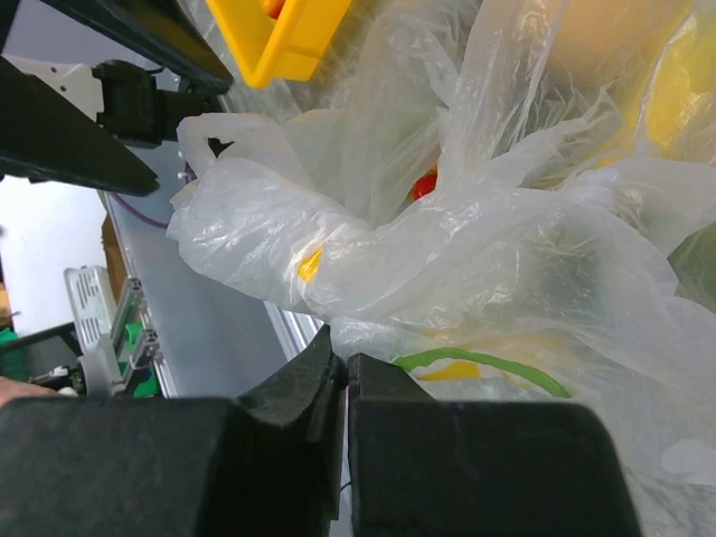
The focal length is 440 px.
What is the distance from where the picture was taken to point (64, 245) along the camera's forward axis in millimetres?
1795

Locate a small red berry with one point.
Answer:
(423, 185)

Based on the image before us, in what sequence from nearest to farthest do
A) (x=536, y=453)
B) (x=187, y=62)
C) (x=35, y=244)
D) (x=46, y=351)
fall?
(x=536, y=453) → (x=187, y=62) → (x=46, y=351) → (x=35, y=244)

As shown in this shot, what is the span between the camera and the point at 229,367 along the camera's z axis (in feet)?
2.067

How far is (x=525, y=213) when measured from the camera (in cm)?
10.8

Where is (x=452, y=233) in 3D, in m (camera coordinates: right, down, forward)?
(0.021, -0.008, 0.108)

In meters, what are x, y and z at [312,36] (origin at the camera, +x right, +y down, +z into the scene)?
(-0.046, -0.197, 0.375)

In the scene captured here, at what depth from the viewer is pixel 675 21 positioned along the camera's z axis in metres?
0.208

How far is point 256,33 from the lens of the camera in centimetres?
43.0

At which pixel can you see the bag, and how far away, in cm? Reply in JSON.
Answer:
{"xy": [503, 257], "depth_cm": 10.8}

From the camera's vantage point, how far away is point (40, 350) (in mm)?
1751

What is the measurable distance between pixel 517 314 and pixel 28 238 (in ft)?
8.459

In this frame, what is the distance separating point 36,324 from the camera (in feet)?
6.815

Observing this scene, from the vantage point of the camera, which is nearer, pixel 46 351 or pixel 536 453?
pixel 536 453

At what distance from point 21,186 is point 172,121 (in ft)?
7.058

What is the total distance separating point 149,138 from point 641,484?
56.1cm

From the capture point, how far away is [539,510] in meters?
0.028

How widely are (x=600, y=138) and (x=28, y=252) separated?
2.549 m

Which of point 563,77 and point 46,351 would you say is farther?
point 46,351
